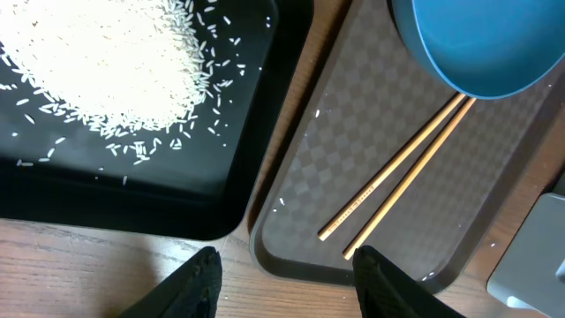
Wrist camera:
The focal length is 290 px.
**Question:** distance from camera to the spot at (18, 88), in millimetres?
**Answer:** 173

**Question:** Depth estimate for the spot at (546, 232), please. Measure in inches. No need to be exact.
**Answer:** 15

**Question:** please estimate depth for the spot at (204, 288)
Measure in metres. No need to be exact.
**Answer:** 0.08

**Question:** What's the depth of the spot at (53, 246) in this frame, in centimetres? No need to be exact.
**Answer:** 21

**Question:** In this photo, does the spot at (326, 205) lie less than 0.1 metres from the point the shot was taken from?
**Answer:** No

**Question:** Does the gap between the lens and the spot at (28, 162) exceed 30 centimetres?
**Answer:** No

